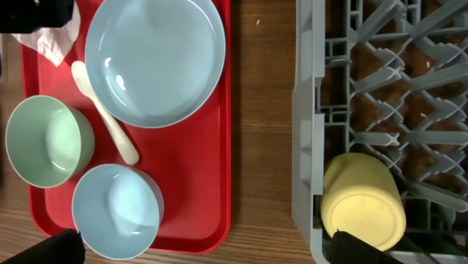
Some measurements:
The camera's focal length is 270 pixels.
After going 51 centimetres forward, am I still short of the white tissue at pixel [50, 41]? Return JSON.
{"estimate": false}

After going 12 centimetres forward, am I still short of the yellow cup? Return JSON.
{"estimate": false}

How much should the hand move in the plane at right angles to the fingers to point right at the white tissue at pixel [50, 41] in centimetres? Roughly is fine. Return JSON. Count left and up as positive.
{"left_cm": 21, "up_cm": 5}

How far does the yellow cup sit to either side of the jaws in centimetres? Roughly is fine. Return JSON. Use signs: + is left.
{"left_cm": -12}

